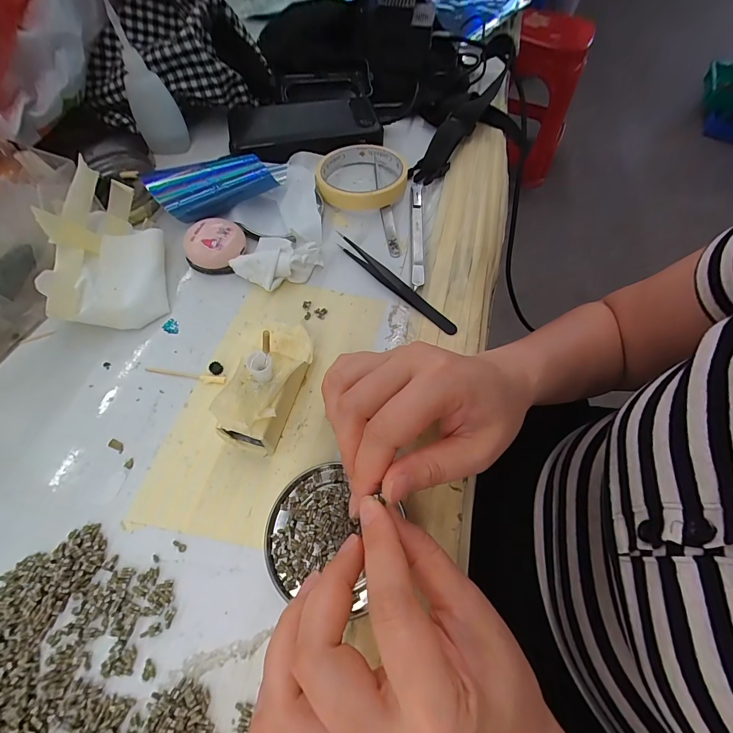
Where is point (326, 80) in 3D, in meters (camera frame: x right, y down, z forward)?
(-0.047, -0.341, 0.420)

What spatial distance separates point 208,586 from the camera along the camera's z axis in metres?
0.195

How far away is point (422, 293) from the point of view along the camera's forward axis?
29.0cm

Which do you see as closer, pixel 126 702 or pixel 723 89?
pixel 126 702

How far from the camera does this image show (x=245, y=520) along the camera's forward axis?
0.211 metres

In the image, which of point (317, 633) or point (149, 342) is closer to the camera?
point (317, 633)

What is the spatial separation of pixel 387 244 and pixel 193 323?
7.02 inches

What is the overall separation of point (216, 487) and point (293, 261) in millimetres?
174

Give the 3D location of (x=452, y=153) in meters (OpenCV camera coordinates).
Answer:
(0.090, -0.223, 0.369)

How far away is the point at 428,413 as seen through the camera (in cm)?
16.4

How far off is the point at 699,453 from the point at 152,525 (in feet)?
1.009

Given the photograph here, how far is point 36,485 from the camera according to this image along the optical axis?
21.8 centimetres

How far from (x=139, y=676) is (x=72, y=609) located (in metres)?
0.050

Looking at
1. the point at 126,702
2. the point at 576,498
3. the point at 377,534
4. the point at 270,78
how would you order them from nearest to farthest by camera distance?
the point at 377,534 < the point at 126,702 < the point at 576,498 < the point at 270,78

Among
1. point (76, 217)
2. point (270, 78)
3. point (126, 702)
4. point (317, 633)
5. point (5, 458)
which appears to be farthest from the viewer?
point (270, 78)

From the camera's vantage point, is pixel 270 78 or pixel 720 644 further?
pixel 270 78

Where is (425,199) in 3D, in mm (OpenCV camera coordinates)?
(60, -169, 357)

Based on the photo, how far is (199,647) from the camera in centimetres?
18.2

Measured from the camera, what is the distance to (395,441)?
16.1cm

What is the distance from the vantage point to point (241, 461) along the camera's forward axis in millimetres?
226

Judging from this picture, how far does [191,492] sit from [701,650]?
27.1 centimetres

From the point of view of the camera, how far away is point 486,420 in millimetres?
179

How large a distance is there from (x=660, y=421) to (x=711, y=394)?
0.030 metres
